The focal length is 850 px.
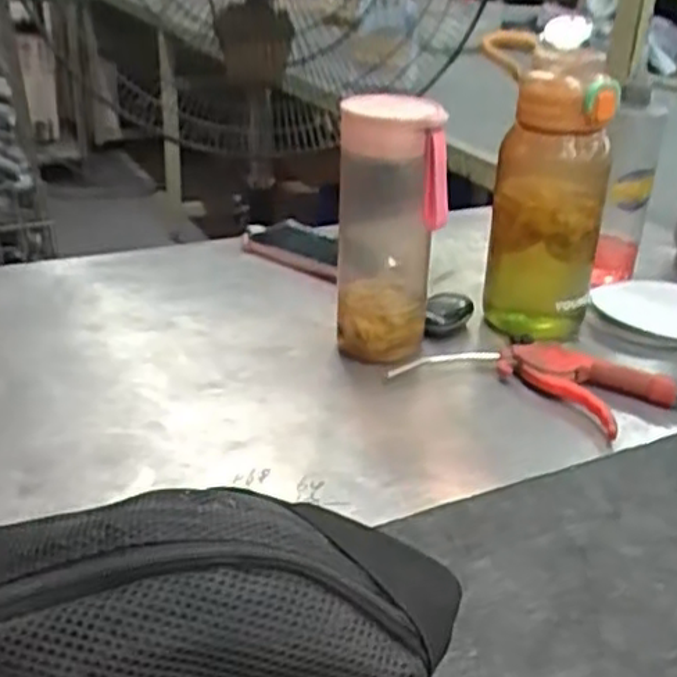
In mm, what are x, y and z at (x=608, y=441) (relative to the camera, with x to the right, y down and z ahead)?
(181, 69, 563)

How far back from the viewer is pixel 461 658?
397 millimetres

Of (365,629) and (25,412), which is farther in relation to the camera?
(25,412)

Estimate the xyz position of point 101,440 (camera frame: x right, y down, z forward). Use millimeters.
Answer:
(-154, 67, 558)

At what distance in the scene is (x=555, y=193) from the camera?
688 mm

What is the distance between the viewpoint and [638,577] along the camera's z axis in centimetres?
45.1

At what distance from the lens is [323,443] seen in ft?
1.85

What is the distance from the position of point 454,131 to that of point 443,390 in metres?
1.00

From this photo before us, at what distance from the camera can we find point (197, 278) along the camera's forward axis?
0.78m

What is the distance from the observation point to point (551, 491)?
51.4 centimetres

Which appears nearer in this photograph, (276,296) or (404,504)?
(404,504)

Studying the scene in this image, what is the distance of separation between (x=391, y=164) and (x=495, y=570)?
316mm

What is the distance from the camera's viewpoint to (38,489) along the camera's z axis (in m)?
0.51

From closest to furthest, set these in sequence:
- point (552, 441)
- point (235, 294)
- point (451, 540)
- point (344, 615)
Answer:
point (344, 615) → point (451, 540) → point (552, 441) → point (235, 294)

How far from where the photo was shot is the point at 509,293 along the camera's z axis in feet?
2.42

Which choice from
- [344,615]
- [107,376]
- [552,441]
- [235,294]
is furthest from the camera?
[235,294]

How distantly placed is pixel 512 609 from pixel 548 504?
0.309 feet

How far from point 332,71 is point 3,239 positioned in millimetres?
903

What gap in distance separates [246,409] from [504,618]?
0.819 ft

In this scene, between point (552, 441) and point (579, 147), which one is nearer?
point (552, 441)

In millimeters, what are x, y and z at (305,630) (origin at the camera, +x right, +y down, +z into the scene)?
(-13, 113, 326)

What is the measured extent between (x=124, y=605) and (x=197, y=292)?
47.4cm

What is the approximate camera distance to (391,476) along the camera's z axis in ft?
1.72
